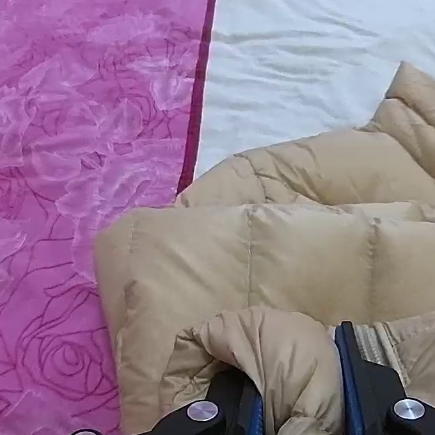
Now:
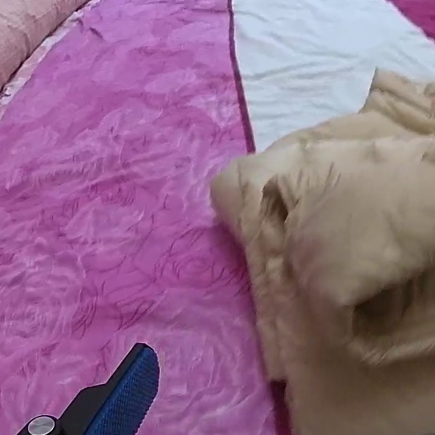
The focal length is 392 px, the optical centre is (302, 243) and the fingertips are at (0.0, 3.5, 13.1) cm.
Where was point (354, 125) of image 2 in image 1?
[353, 158]
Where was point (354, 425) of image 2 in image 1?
out of view
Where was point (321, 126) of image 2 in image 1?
[302, 147]
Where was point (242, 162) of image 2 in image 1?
[141, 226]
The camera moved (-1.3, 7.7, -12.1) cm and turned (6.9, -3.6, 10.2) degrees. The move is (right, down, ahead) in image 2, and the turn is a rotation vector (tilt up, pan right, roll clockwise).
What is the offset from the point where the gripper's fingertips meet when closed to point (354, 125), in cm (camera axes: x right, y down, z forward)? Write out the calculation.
Match in image 1: (353, 158)
Lens distortion: small
Without the rotation = (353, 158) rotated by (-6.9, 3.6, -10.2) degrees = (365, 196)
Shift in y = 196 - 125 = 71 px
Pixels from centre = 196 - 243 = -47 px
Depth = (focal length * move down - pixels from centre * move ahead) / shift = (392 * 7.7 - (-47) * (-12.1)) / 71 = (3018.4 - 568.7) / 71 = 2449.7 / 71 = 34.5 cm
Right of the camera ≈ 4.8 cm
Down from the camera ≈ -10.8 cm
From the fingertips = (right, down, depth) - fingertips = (4.8, -10.8, 34.5) - (0.0, 3.5, 13.1) = (4.8, -14.3, 21.4) cm
Is that point where the fingertips would close? no
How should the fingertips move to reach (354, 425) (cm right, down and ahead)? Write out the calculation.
Match in image 1: out of view, so can't triangulate
Estimated depth ≈ 17.4 cm
Right of the camera ≈ 2.5 cm
Down from the camera ≈ 8.8 cm
From the fingertips = (right, down, depth) - fingertips = (2.5, 8.8, 17.4) - (0.0, 3.5, 13.1) = (2.5, 5.3, 4.3) cm
Is that point where the fingertips would close? no
